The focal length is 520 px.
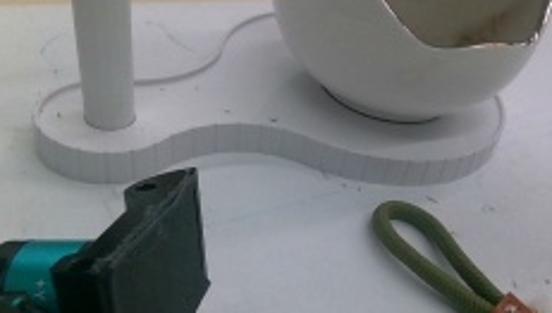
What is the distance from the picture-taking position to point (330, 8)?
0.224 metres

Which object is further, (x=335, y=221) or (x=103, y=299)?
(x=335, y=221)

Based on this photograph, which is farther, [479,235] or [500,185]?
[500,185]

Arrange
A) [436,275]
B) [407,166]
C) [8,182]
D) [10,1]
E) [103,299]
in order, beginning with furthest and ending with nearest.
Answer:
1. [10,1]
2. [407,166]
3. [8,182]
4. [436,275]
5. [103,299]

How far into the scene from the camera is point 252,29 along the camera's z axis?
0.336 metres

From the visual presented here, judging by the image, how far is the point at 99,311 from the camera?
2.76 inches

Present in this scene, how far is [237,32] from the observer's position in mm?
330

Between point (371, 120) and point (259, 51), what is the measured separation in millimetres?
85

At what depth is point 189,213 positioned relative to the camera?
9.7cm

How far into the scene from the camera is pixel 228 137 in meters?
0.247

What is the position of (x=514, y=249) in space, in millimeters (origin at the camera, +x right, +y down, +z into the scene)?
(109, 42, 223)

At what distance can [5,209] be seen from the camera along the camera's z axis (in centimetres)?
20.4

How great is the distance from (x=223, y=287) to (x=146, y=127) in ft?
0.278

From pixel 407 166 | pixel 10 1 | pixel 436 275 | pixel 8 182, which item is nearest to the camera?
pixel 436 275

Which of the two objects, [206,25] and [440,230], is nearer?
[440,230]

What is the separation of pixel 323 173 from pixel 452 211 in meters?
0.064

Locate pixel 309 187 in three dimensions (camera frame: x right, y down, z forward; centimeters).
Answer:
(1.6, 1.4, 23.8)

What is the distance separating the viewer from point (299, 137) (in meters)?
0.247

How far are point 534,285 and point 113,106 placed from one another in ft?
0.631

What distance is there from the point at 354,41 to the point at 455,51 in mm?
43

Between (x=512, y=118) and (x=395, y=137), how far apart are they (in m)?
0.115

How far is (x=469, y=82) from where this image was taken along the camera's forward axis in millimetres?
228

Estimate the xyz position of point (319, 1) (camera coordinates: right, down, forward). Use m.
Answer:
(0.019, -0.066, 0.226)
